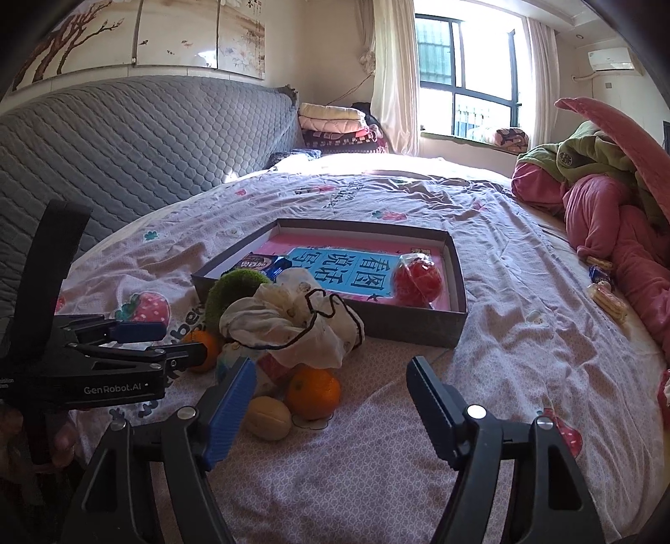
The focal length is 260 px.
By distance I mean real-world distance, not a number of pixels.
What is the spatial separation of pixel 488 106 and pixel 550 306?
3.746 metres

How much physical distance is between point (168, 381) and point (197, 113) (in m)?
1.115

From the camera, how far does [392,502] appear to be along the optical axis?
11.2 cm

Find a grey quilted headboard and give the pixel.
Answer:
[126, 138]

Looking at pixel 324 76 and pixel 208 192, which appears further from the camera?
pixel 324 76

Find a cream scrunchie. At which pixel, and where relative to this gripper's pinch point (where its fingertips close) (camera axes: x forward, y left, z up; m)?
(293, 318), offset (0.051, 0.029, 0.018)

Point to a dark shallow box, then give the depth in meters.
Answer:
(419,327), 0.215 meters

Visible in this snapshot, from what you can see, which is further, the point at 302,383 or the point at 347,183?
the point at 347,183

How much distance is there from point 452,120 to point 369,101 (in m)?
1.315

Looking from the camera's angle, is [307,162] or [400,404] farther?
[307,162]

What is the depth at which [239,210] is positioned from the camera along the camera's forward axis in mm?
561

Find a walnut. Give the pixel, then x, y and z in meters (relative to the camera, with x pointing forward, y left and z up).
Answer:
[268, 419], at (0.147, 0.041, -0.081)

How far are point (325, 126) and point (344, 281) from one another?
74.48 inches

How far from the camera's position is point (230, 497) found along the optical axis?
0.114 meters

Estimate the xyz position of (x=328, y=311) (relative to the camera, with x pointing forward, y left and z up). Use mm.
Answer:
(175, 3, -13)

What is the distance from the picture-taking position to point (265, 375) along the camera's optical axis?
16.8cm

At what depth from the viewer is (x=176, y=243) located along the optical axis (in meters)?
0.423

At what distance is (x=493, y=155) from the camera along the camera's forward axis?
217.0cm

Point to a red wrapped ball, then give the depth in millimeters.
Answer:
[419, 278], 218 millimeters

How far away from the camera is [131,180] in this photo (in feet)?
1.892

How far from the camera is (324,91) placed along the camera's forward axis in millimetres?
2207

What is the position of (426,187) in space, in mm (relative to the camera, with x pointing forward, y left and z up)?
(689, -280, 316)
